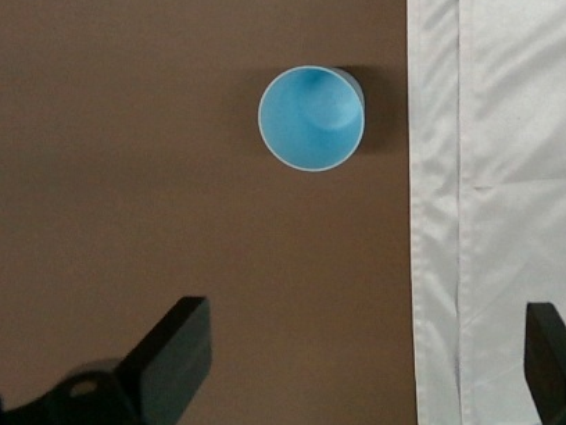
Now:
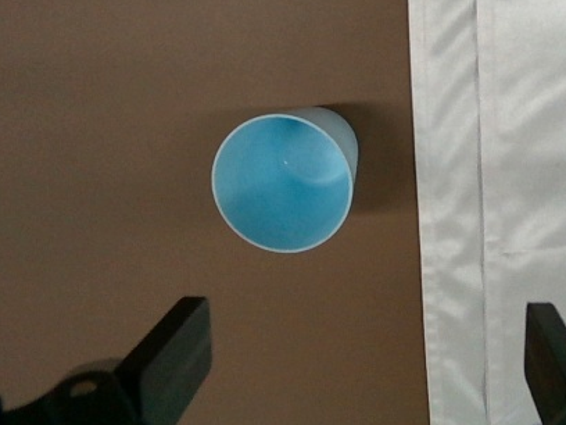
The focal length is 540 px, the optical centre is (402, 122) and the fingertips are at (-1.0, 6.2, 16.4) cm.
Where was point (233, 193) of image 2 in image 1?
[273, 127]
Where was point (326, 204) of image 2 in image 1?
[340, 141]
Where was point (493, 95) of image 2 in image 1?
[470, 62]
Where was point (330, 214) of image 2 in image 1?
[343, 147]
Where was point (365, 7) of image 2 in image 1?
out of view
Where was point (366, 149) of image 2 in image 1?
[371, 102]
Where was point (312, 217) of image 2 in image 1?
[330, 148]
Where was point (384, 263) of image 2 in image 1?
[381, 193]
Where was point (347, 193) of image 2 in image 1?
[358, 132]
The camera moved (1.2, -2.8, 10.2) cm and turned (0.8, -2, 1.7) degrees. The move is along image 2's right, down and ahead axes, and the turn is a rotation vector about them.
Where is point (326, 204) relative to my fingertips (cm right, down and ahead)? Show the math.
Same point in image 1: (340, 141)
Lens distortion: small
Corrected for the turn = (340, 141) rotated by (-0.8, 2, -1.7) degrees = (360, 150)
Shift in y = 150 - 204 = -54 px
Pixels from centre = 150 - 122 = 28 px
Depth = (focal length * move down - pixels from centre * move ahead) / shift = (540 * (-2.8) - 28 * 10.2) / (-54) = (-1512 - 285.6) / (-54) = -1797.6 / (-54) = 33.3 cm
Right of the camera = (x - centre x) * depth / focal length = (326 - 402) * 33.3 / 540 = -4.7 cm
Down from the camera = (y - centre y) * depth / focal length = (204 - 122) * 33.3 / 540 = 5.1 cm
From the fingertips = (right, down, depth) - fingertips = (-4.7, 5.1, 33.3) - (-1.0, 6.2, 16.4) = (-3.7, -1.1, 16.9) cm
If I closed now, would that point be between the fingertips? no
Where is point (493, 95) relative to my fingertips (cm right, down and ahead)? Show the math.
Same point in image 1: (470, 62)
Lens distortion: small
Corrected for the turn = (470, 62) rotated by (-0.8, 2, -1.7) degrees = (487, 67)
Shift in y = 67 - 95 = -28 px
Pixels from centre = 67 - 122 = -55 px
Depth = (focal length * move down - pixels from centre * move ahead) / shift = (540 * (-2.8) - (-55) * 10.2) / (-28) = (-1512 - (-561)) / (-28) = -951 / (-28) = 34.0 cm
Right of the camera = (x - centre x) * depth / focal length = (493 - 402) * 34.0 / 540 = 5.7 cm
Down from the camera = (y - centre y) * depth / focal length = (95 - 122) * 34.0 / 540 = -1.7 cm
From the fingertips = (right, down, depth) - fingertips = (5.7, -1.7, 34.0) - (-1.0, 6.2, 16.4) = (6.7, -7.9, 17.6) cm
If I closed now, would that point be between the fingertips? no
